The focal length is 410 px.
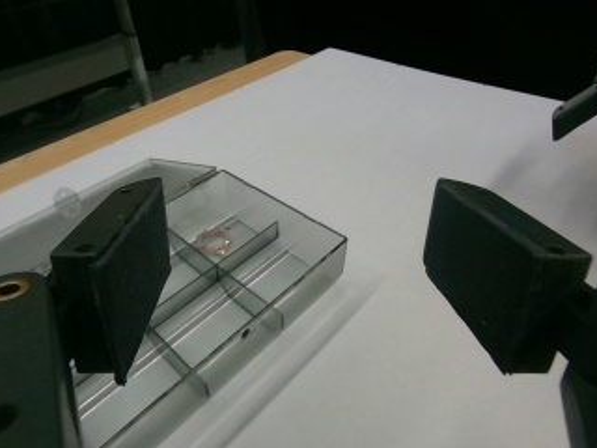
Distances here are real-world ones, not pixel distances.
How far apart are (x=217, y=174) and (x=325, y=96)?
0.27 metres

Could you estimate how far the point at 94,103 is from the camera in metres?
2.09

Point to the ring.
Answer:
(217, 241)

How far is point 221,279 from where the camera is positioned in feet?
0.93

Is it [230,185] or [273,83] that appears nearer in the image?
[230,185]

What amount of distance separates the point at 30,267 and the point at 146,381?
0.15m

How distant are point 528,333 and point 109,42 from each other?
1955 mm

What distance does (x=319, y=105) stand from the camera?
0.51m

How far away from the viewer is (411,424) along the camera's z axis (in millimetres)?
219

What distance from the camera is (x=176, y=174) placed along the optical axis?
397 mm

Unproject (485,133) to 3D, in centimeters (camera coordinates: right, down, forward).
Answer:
(20.3, -9.8, 45.4)

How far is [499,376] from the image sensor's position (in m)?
0.24

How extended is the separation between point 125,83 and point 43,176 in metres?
2.09

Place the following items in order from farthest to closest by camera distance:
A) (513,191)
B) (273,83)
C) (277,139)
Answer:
(273,83)
(277,139)
(513,191)

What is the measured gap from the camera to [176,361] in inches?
9.00

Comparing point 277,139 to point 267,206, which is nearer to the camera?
point 267,206

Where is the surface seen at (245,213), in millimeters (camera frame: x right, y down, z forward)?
(-44, -8, 328)

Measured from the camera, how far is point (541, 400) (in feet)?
0.75
